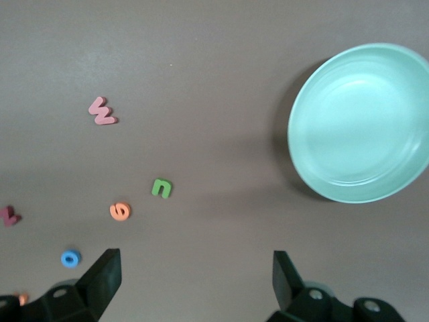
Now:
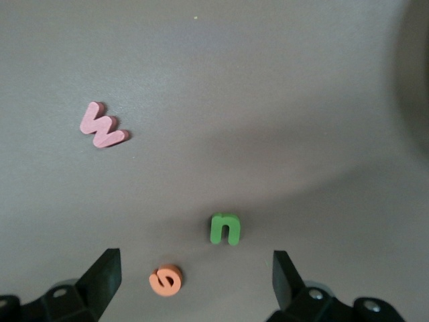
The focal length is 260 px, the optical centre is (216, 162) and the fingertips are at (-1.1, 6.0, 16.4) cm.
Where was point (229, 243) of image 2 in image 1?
[162, 196]
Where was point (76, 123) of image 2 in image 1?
[86, 106]
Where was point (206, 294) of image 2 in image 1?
[143, 224]
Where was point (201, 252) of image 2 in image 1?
[145, 198]
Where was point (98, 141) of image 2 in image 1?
[97, 120]
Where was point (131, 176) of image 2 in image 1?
[113, 144]
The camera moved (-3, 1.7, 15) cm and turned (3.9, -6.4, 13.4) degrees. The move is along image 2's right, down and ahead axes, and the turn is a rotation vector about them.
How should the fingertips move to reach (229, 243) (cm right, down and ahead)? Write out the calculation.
Same point in image 1: (162, 196)
Lens distortion: small
With the camera's turn undone = (162, 196) rotated by (-3.9, 6.4, -13.4) degrees = (202, 222)
Parallax in x = 202 − 229 = -27 px
Pixels from centre = 202 − 216 = -14 px
Depth = (focal length × move right − pixels from centre × move ahead) / parallax = (260 × (-3) − (-14) × 15) / (-27) = (-780 − (-210)) / (-27) = -570 / (-27) = 21.1 cm
Right of the camera = (x − centre x) × depth / focal length = (229 − 216) × 21.1 / 260 = 1.1 cm
Down from the camera = (y − centre y) × depth / focal length = (243 − 162) × 21.1 / 260 = 6.6 cm
From the fingertips = (right, down, depth) − fingertips = (1.1, 6.6, 21.1) − (-1.1, 6.0, 16.4) = (2.2, 0.6, 4.7) cm
Is that point where the fingertips would close? no
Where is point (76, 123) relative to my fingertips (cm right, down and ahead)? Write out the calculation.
Same point in image 1: (86, 106)
Lens distortion: small
With the camera's turn undone = (86, 106) rotated by (-3.9, 6.4, -13.4) degrees = (114, 153)
Parallax in x = 114 − 76 = 38 px
Pixels from centre = 114 − 216 = -102 px
Depth = (focal length × move right − pixels from centre × move ahead) / parallax = (260 × (-3) − (-102) × 15) / 38 = (-780 − (-1530)) / 38 = 750 / 38 = 19.7 cm
Right of the camera = (x − centre x) × depth / focal length = (76 − 216) × 19.7 / 260 = -10.6 cm
Down from the camera = (y − centre y) × depth / focal length = (123 − 162) × 19.7 / 260 = -3.0 cm
From the fingertips = (right, down, depth) − fingertips = (-10.6, -3.0, 19.7) − (-1.1, 6.0, 16.4) = (-9.5, -9.0, 3.3) cm
Is that point where the fingertips would close? no
